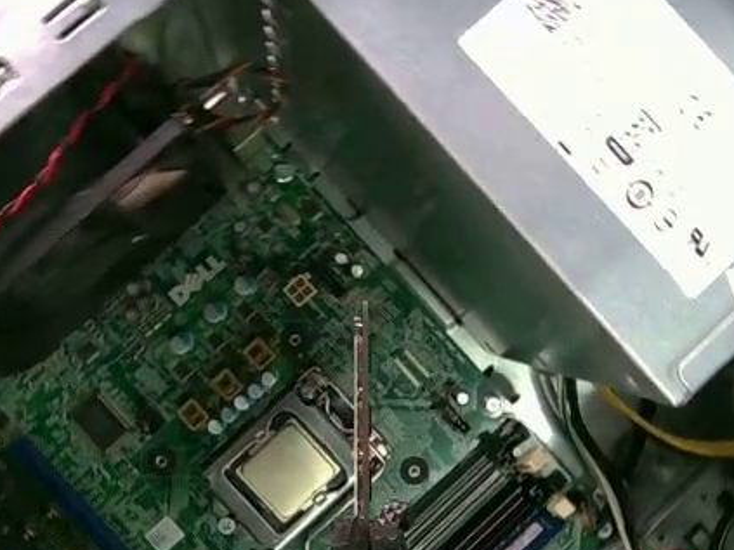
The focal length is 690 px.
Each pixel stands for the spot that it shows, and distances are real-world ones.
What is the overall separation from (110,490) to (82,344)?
62 millimetres

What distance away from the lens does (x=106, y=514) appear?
0.278 m

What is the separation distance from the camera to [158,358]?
0.283m

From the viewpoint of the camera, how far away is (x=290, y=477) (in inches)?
11.05

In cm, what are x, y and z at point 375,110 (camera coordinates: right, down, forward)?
(0.2, -4.1, 17.4)

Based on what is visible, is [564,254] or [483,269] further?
[483,269]

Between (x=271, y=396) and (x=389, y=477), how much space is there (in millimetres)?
61

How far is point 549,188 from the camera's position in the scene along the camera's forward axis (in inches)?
6.15

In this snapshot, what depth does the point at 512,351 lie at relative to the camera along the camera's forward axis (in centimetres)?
26.3

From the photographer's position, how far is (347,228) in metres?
0.294

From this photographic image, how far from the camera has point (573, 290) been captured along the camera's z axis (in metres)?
0.156

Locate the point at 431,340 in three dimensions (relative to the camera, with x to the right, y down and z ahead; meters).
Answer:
(0.027, 0.028, 0.295)

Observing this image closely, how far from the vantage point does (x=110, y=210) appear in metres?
0.169

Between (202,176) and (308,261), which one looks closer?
(202,176)

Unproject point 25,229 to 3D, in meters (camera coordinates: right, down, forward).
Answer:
(-0.072, -0.010, 0.141)

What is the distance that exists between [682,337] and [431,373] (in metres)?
0.147

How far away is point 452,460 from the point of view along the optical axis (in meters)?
0.294

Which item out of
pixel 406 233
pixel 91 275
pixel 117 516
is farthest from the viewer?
pixel 117 516

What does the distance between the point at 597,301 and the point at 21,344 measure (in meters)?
0.159

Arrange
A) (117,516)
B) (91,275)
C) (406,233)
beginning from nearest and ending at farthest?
(91,275) → (406,233) → (117,516)

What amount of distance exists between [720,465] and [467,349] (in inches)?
4.93

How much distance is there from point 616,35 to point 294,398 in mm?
185
